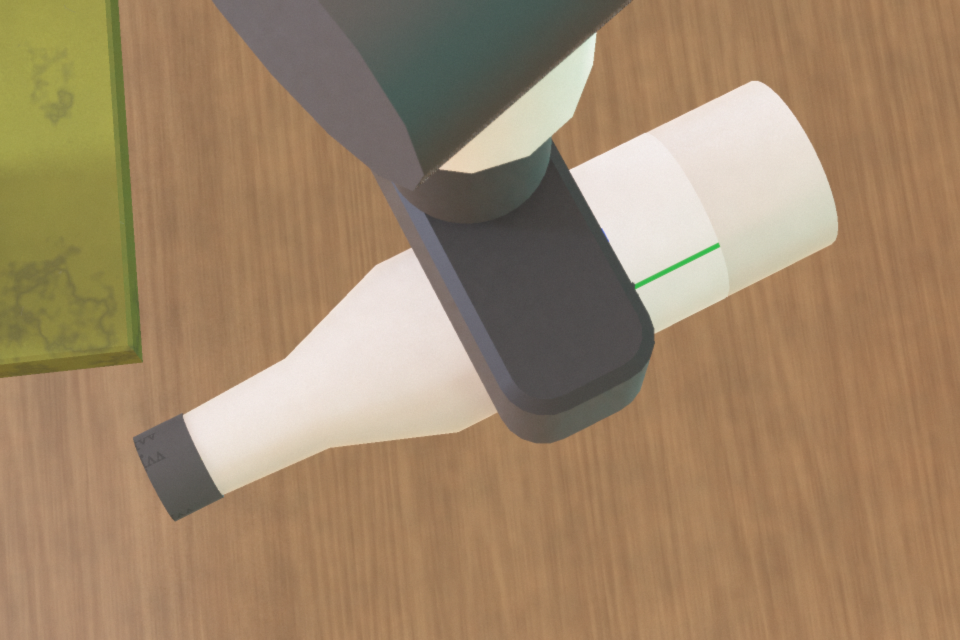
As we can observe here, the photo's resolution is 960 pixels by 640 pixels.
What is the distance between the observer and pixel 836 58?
5.910 ft

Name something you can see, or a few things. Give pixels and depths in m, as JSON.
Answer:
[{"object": "bottle", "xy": [405, 356], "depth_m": 0.560}]

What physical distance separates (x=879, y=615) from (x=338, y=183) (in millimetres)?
651

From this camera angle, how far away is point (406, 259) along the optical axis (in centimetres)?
57.6

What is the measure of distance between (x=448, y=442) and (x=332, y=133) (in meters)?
1.376

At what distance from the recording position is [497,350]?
42.5 centimetres

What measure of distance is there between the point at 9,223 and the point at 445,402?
32.4cm

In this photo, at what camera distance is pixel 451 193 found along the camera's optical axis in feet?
1.344

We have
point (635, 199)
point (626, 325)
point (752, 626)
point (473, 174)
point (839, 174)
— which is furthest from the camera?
point (839, 174)

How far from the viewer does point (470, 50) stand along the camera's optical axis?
286 mm

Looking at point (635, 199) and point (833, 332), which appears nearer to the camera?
point (635, 199)

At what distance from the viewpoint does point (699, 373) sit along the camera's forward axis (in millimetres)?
1720

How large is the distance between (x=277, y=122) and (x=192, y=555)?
0.428 meters

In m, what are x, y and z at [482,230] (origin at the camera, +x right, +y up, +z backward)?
(0.001, 0.021, -0.433)

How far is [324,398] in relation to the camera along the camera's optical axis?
567mm

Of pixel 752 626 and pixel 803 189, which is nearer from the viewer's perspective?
pixel 803 189

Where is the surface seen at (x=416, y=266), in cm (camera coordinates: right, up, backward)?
(-2.0, 1.7, -57.1)

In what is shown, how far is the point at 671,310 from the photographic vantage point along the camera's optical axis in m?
0.580
